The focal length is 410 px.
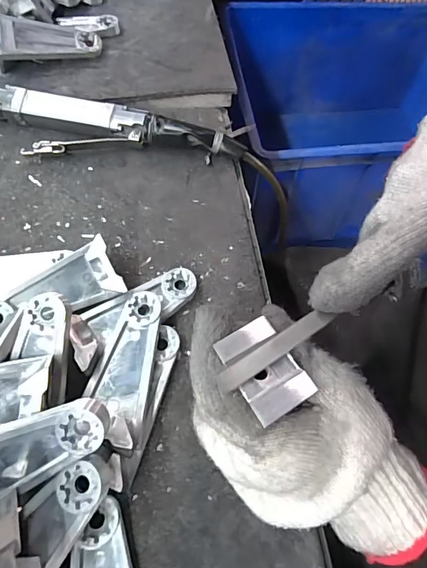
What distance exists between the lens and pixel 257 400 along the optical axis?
0.645 feet

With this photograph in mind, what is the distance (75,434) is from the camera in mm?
232

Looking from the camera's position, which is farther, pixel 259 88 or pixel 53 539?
pixel 259 88

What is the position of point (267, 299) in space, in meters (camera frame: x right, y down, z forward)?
(0.043, 0.010, 0.324)

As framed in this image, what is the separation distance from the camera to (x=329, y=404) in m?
0.216

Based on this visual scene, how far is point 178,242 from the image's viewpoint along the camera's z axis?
13.20 inches

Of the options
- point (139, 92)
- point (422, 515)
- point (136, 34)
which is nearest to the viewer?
point (422, 515)

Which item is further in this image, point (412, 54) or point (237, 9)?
point (412, 54)

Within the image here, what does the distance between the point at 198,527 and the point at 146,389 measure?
0.270 feet

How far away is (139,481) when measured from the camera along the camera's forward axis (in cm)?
27.2

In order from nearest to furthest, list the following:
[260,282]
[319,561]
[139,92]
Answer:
1. [319,561]
2. [260,282]
3. [139,92]

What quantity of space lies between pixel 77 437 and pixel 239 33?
0.817 meters

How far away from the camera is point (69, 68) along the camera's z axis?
402mm

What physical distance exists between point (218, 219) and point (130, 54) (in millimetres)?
218

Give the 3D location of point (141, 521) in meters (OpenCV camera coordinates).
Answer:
(-0.040, 0.134, 0.265)

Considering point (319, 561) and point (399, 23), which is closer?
point (319, 561)

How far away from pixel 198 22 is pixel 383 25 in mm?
625

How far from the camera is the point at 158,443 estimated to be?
0.918 feet

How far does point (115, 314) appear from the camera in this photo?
305 mm

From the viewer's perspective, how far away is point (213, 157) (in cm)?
36.9

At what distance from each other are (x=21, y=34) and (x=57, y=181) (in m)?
0.160

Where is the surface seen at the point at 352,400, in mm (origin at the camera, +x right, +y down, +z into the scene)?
(71, 57, 215)

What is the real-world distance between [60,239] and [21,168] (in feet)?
0.268
